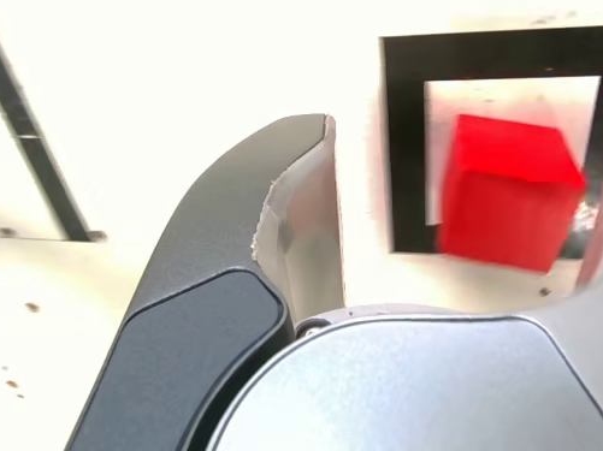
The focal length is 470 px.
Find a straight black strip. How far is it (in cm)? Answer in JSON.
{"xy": [16, 120], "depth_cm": 23.3}
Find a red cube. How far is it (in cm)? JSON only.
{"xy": [507, 188], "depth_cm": 15.7}
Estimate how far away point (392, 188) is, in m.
0.212
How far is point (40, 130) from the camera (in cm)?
23.3
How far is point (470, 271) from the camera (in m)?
0.228
